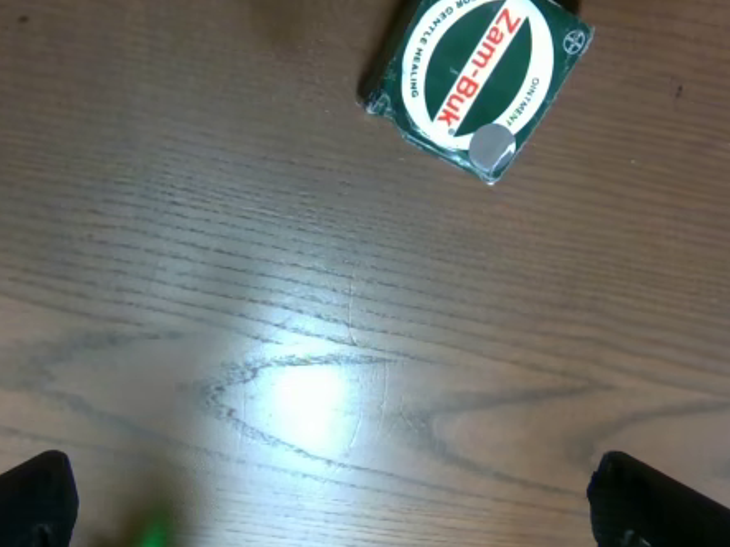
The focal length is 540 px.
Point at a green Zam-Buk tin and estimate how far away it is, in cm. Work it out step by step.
Pixel: (483, 53)
Edge pixels: (406, 23), (545, 111)
Apparent size = sqrt((545 - 406)^2 + (111 - 23)^2) = 165 px
Real size: about 6.0 cm
Depth = focal length * real size / apparent size = 540 * 6.0 / 165 = 19.6 cm
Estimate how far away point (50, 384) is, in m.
0.273
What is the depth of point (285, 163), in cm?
22.8
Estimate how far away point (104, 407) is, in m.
0.280
